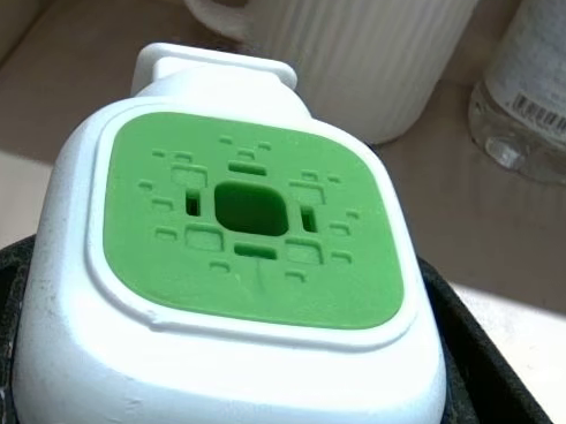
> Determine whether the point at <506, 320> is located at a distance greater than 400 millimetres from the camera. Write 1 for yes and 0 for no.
0
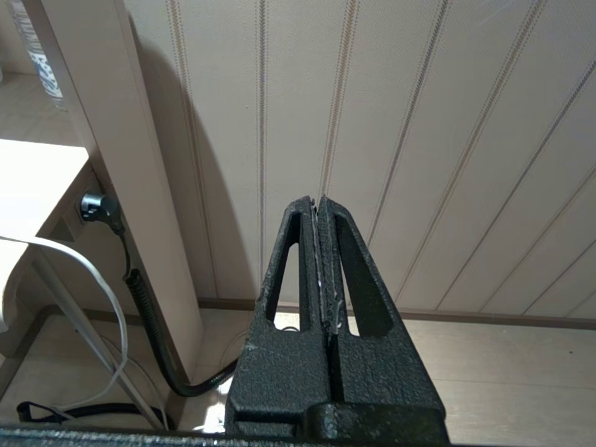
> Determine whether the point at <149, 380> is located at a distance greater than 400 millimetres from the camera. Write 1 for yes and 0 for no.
1
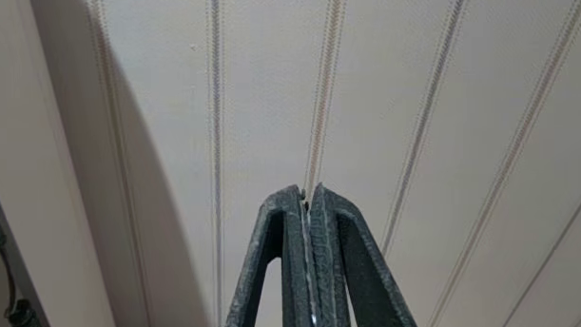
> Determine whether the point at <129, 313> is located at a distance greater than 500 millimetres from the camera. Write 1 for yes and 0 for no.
1
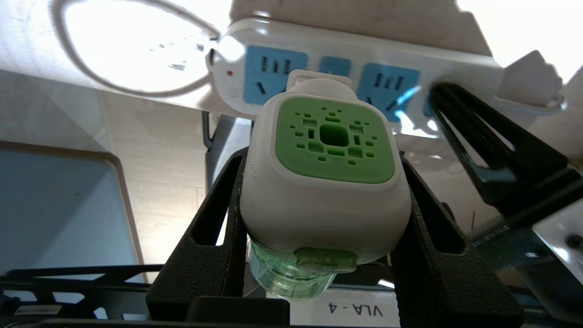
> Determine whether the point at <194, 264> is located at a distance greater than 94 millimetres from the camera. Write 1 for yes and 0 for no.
0
